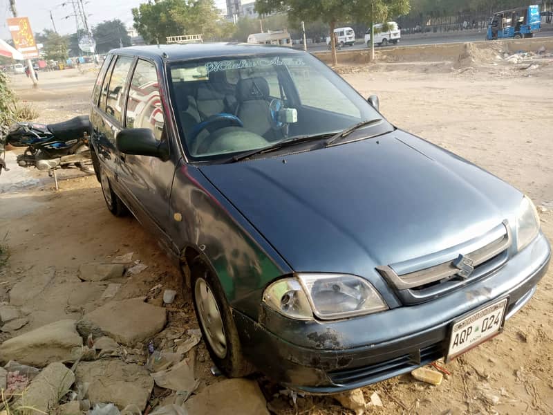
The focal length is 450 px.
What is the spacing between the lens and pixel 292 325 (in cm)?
179

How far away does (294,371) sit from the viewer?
184 centimetres

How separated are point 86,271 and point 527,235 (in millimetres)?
3335

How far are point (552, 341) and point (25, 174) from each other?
7.68m

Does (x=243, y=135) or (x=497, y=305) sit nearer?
(x=497, y=305)

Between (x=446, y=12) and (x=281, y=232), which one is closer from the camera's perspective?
(x=281, y=232)

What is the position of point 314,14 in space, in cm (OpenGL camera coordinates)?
(203, 1021, -2384)

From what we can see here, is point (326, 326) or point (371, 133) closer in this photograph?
point (326, 326)

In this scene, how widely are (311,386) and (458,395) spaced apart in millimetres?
938

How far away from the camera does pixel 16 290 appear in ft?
12.2

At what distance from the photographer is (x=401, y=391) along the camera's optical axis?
7.76ft

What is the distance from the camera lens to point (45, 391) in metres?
2.20

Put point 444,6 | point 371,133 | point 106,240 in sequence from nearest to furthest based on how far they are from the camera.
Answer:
point 371,133 → point 106,240 → point 444,6

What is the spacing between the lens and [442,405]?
2252 mm

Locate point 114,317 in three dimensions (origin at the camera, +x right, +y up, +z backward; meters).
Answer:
(-1.10, -0.74, -3.07)

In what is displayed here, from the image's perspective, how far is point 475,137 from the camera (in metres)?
7.61

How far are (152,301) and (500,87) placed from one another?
13.2m

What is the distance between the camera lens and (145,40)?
49719 mm

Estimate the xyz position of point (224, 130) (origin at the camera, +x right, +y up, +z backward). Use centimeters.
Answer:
(-33, 49, -286)

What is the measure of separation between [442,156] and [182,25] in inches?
1832

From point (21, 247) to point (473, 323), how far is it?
441 cm

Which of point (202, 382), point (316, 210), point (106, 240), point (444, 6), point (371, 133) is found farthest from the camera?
point (444, 6)

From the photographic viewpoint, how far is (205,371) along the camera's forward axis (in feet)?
8.52
